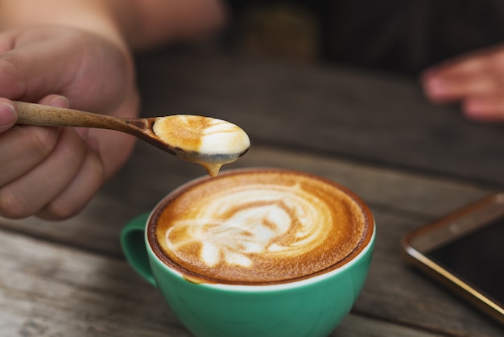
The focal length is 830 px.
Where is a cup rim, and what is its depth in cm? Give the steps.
Position in the image: (276, 284)
Edges: (144, 233), (374, 238)
Apparent size = sqrt((374 - 144)**2 + (238 - 233)**2) = 230 px
Physical size ~ 9.3 cm
Depth = focal length * physical size / apparent size = 830 * 9.3 / 230 = 33.6 cm
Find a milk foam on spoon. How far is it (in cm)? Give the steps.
Position in the image: (203, 139)
Edges: (152, 126), (245, 151)
Apparent size = sqrt((245 - 152)**2 + (151 - 126)**2) = 96 px
Physical size ~ 4.0 cm
Depth = focal length * physical size / apparent size = 830 * 4.0 / 96 = 34.6 cm
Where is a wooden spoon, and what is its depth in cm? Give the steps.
Position in the image: (154, 132)
Edges: (18, 110), (248, 148)
Apparent size = sqrt((248 - 18)**2 + (148 - 110)**2) = 233 px
Physical size ~ 9.7 cm
Depth = focal length * physical size / apparent size = 830 * 9.7 / 233 = 34.6 cm
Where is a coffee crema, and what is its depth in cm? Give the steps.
Position in the image: (259, 226)
Edges: (148, 233), (372, 222)
Apparent size = sqrt((372 - 148)**2 + (233 - 222)**2) = 224 px
Physical size ~ 9.7 cm
Depth = focal length * physical size / apparent size = 830 * 9.7 / 224 = 35.9 cm
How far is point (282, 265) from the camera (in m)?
0.332
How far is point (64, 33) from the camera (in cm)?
41.8
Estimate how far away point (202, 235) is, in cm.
35.5
